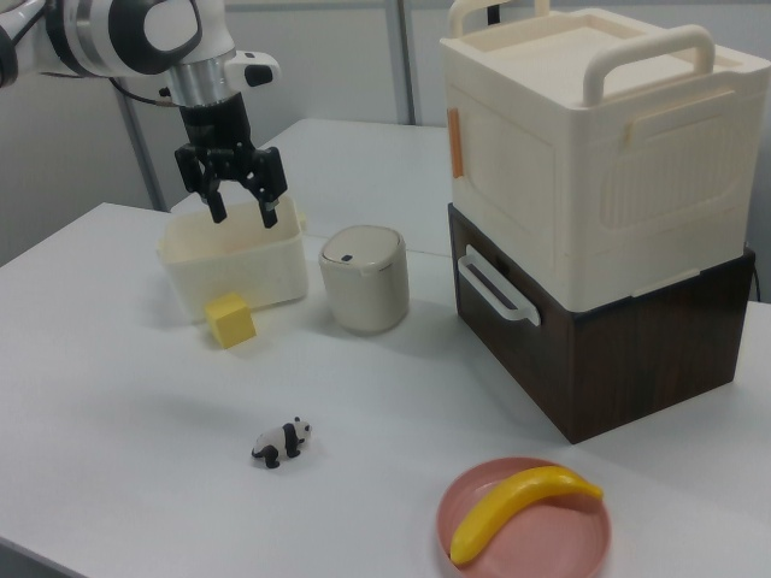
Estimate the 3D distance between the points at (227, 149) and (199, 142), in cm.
3.6
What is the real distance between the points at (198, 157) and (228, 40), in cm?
15.6
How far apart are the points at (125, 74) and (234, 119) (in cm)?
14.5
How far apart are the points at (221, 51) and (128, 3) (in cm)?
14.0
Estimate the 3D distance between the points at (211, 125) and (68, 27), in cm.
18.1
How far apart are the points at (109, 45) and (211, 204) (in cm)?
27.6
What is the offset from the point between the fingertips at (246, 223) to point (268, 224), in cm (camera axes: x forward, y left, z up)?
-3.0, -3.3, -0.4
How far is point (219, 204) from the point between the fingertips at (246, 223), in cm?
4.5
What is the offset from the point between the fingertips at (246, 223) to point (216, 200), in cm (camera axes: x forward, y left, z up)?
0.0, 3.9, 3.0
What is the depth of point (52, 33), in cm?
73.1
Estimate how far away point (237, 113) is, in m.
0.857
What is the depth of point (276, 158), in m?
0.882
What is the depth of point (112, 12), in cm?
69.1
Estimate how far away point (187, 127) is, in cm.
85.9
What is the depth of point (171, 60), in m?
0.751
